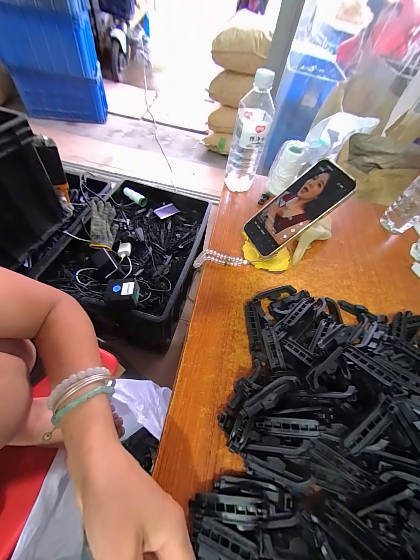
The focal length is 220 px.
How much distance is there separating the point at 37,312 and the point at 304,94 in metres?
1.91

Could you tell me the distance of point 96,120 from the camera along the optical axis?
1870 millimetres

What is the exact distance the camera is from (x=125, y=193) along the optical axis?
97.5 centimetres

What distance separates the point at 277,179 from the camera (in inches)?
20.12

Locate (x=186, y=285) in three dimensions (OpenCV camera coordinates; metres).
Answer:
(-0.106, 0.027, 1.017)

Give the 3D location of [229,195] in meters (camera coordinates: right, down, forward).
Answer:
(0.047, -0.202, 0.537)

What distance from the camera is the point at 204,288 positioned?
36.8cm

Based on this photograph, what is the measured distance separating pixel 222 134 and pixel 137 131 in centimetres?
74.0

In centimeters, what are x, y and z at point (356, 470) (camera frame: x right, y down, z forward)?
(14.8, 19.3, 22.6)

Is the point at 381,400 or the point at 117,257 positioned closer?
the point at 381,400

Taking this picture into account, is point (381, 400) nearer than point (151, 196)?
Yes

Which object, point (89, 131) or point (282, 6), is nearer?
point (282, 6)

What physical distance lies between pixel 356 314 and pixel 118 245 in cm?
76.6

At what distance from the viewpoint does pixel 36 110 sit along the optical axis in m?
1.83

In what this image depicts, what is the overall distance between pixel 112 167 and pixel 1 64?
4.117 feet

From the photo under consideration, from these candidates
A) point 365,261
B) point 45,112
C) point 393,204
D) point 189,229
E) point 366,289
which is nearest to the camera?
point 366,289

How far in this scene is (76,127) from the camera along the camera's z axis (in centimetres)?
188.0

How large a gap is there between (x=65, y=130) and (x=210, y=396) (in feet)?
7.70

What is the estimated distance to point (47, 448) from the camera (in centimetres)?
37.8

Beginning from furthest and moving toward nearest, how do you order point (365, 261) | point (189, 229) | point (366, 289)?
1. point (189, 229)
2. point (365, 261)
3. point (366, 289)

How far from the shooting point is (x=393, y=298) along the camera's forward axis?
1.367 ft

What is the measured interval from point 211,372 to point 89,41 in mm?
2458

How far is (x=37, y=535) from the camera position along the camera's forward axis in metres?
0.34
